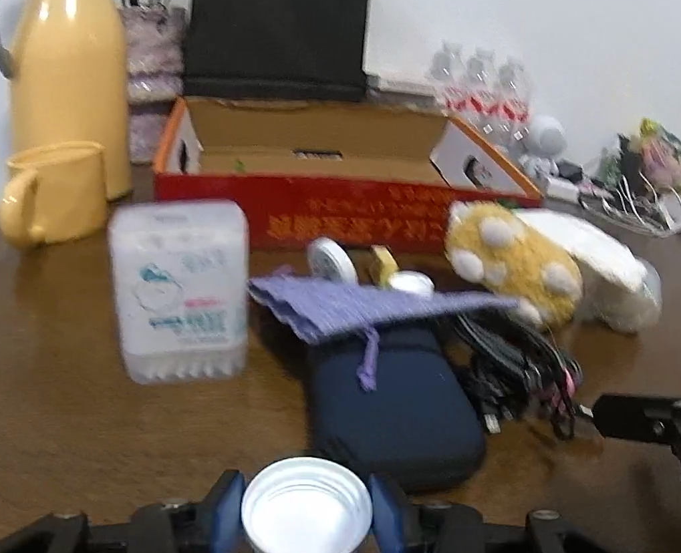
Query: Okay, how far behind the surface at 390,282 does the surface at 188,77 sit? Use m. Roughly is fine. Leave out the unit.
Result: 0.32
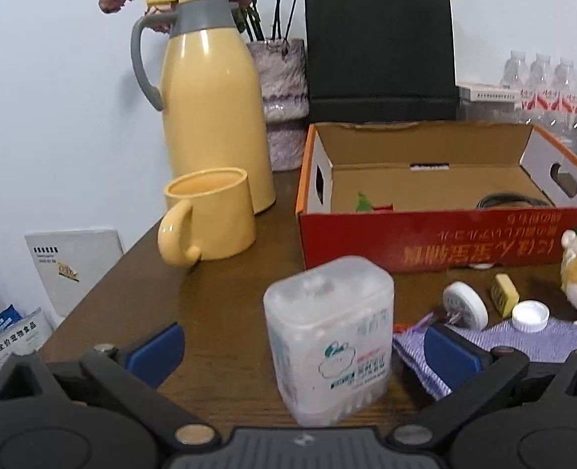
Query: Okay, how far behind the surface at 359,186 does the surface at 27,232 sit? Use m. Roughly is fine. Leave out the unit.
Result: 0.54
